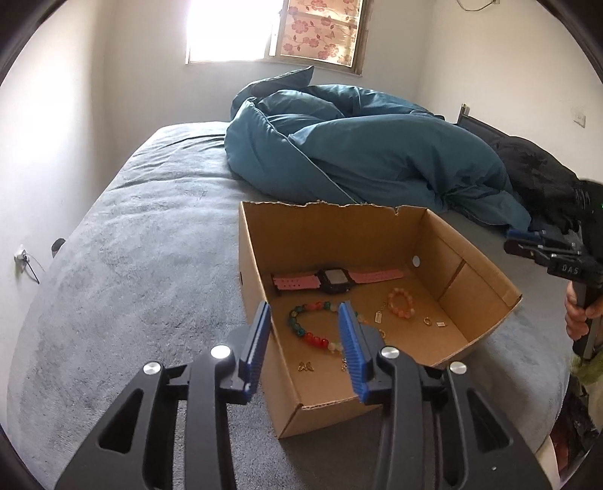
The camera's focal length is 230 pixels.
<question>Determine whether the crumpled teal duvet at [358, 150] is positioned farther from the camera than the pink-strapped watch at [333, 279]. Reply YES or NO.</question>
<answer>YES</answer>
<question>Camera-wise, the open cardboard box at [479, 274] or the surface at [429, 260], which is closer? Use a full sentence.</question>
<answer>From the camera's viewpoint, the closer of the open cardboard box at [479, 274] and the surface at [429, 260] is the open cardboard box at [479, 274].</answer>
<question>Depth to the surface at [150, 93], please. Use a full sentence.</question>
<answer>The photo places the surface at [150, 93] at a depth of 111.6 cm.</answer>
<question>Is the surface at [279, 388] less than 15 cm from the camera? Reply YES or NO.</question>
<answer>YES</answer>
